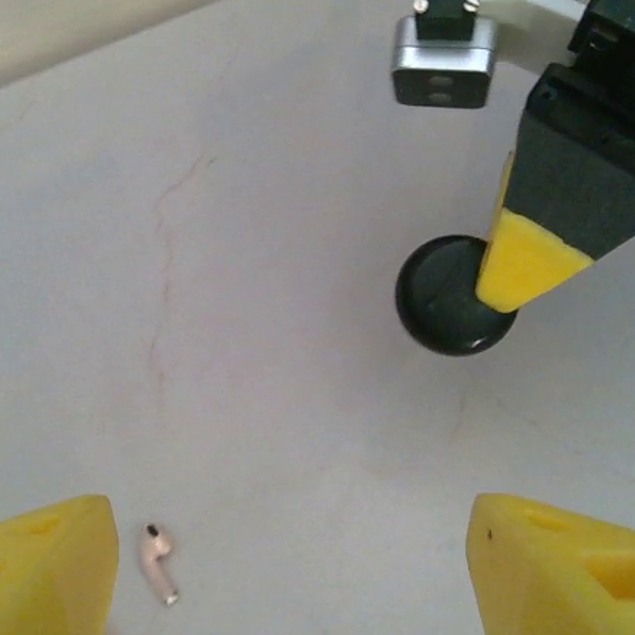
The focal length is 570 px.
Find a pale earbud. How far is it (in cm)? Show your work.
Location: (158, 566)
Endpoints: (151, 523), (164, 603)
Apparent size = sqrt((164 - 151)^2 + (603 - 523)^2) = 81 px
Real size: about 3.1 cm
Distance from the camera = focal length * real size / apparent size = 570 * 3.1 / 81 = 21.8 cm
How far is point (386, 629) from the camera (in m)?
0.221
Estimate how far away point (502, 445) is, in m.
0.271
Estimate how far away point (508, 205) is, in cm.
20.1
